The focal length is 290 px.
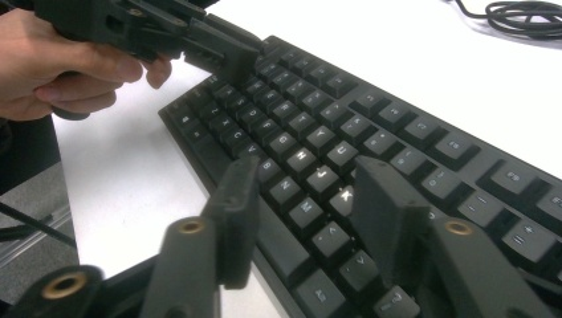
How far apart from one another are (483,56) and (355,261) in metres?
0.188

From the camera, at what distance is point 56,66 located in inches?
6.98

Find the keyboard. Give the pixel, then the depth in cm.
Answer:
(318, 113), 19.2 cm

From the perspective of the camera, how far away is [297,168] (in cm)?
16.4

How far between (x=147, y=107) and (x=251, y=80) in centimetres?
12.0

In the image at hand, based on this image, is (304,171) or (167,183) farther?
(167,183)

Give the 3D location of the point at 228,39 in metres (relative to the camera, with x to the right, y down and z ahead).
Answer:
(-0.031, -0.071, 0.170)

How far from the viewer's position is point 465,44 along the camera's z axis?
22.3 centimetres

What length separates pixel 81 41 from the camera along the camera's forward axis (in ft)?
0.583

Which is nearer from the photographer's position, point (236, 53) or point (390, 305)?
point (390, 305)

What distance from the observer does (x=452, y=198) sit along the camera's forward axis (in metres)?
0.129

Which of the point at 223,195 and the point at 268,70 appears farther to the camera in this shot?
the point at 268,70

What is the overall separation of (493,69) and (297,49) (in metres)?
0.143

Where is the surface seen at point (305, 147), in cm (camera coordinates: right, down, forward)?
(1.5, -0.7, 17.9)

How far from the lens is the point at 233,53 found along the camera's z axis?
0.172 meters

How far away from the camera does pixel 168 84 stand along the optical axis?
0.301m

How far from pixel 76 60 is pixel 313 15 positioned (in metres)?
0.235

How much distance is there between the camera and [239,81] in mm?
185
